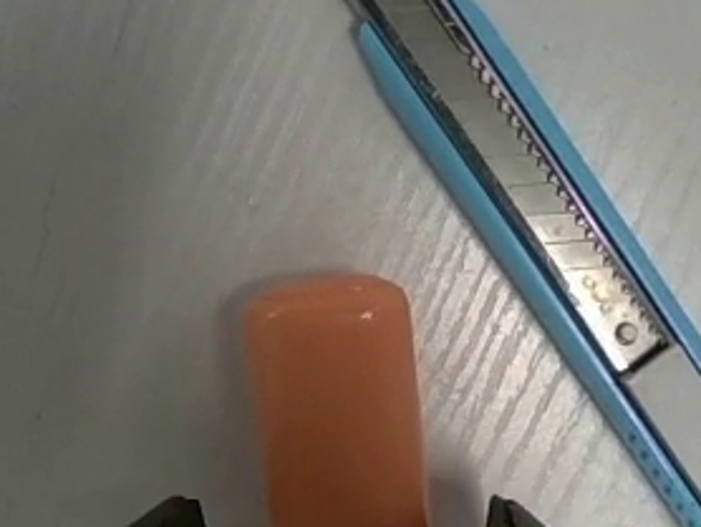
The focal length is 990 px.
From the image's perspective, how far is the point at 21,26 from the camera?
0.14 m

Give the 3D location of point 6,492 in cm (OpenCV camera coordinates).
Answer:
(-5.2, 3.5, 14.8)

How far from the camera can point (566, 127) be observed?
0.15m

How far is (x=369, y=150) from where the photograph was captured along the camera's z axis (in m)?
0.15

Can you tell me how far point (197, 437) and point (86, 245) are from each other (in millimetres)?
33

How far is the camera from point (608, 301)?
147 millimetres

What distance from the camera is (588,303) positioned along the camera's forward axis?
0.480 ft

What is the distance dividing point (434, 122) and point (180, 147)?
1.45 inches

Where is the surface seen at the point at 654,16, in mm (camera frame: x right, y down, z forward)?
(45, -36, 152)

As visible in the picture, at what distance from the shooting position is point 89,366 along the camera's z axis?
0.15 m

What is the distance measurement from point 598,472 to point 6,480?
0.09 m

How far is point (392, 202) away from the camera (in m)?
0.15

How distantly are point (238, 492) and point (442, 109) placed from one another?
6.5cm

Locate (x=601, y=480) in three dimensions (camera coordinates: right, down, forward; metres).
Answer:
(0.040, 0.035, 0.154)

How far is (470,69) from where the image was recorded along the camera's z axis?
0.15m

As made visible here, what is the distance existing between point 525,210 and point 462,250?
0.039 feet

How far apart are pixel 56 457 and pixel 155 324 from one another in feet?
0.08

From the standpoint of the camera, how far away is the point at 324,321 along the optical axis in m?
0.13
